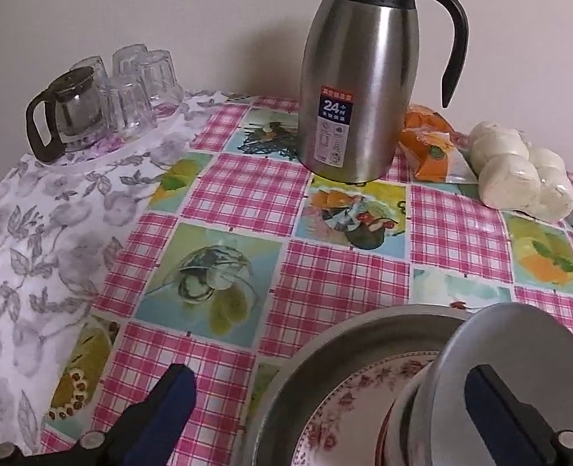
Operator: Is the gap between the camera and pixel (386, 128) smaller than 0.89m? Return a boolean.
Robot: true
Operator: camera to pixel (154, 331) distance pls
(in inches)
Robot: 10.9
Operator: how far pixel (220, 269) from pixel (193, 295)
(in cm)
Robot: 3.6
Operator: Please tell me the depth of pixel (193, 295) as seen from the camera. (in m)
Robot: 0.302
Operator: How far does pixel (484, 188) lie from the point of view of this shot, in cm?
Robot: 36.8
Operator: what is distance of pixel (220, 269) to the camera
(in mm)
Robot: 321
